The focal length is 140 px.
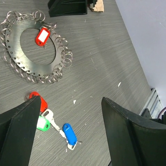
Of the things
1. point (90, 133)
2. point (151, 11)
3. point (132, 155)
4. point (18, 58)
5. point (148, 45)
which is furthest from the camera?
point (148, 45)

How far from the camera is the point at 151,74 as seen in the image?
75.6cm

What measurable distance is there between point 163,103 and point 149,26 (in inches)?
16.53

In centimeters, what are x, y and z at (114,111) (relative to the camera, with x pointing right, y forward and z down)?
(2.4, 10.6, 2.2)

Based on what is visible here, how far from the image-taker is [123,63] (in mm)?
568

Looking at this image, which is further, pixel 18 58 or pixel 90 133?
pixel 90 133

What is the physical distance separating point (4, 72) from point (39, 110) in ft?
0.427

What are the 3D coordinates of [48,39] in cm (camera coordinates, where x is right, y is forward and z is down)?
(-8.0, 31.3, -10.3)

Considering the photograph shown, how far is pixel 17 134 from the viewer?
0.276ft

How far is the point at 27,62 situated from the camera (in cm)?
25.8

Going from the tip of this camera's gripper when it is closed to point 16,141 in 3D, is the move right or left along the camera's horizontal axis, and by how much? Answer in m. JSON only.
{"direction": "left", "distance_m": 0.028}

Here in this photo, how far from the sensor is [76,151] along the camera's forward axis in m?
0.294

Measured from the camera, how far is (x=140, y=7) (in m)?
0.666

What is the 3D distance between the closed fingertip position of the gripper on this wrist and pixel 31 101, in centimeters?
4.5

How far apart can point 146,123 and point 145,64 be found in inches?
29.44

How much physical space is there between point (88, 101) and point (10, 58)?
21.2 centimetres

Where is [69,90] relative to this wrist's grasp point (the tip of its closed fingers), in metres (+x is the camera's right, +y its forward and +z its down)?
(-0.018, 0.172, 0.001)

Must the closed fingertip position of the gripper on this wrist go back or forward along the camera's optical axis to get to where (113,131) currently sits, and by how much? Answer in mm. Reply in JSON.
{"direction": "back", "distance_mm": 42}

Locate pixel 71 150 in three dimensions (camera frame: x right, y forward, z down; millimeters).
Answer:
(-25, 283, 142)

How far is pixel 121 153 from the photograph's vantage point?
91 mm

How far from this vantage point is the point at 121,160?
0.303 ft

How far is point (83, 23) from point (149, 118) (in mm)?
463

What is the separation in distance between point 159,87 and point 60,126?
66.8 centimetres

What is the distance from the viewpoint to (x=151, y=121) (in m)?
0.087

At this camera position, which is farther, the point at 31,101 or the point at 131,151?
the point at 31,101

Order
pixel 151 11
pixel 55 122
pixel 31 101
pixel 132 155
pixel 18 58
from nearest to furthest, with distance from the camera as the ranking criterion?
pixel 132 155, pixel 31 101, pixel 18 58, pixel 55 122, pixel 151 11

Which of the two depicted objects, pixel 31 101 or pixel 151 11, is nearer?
pixel 31 101
